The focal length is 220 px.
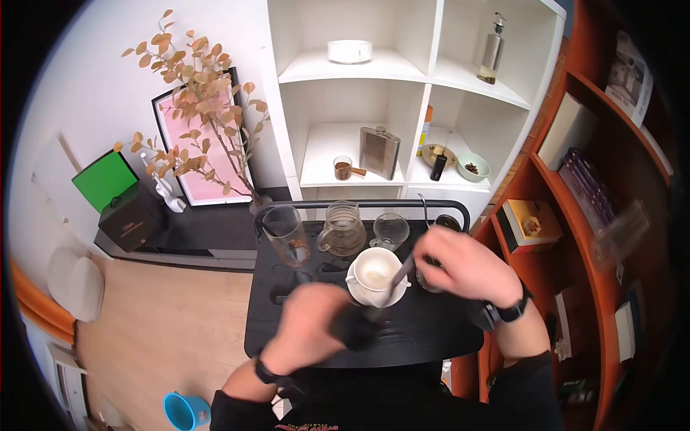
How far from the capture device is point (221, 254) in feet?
3.834

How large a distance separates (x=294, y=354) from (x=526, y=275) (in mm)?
912

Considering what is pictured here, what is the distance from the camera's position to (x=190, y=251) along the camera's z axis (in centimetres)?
117.7

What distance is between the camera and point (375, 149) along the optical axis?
64.2 centimetres

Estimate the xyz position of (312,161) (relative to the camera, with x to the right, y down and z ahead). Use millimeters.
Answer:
(-123, -227, 752)

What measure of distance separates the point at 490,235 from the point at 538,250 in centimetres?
23.5

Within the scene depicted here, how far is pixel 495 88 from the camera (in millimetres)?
448

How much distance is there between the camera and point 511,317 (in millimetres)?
222

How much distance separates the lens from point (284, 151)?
57.9 cm

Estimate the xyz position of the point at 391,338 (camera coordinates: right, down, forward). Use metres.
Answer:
(0.101, 0.258, 0.452)

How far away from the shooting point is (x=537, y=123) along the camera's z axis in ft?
1.415

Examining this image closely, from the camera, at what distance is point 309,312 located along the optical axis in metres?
0.231

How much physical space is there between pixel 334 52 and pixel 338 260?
537 mm

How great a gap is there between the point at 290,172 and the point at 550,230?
105.6cm

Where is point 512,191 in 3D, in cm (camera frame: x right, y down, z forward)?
(59.8, -12.6, 63.0)

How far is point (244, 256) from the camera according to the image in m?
1.244
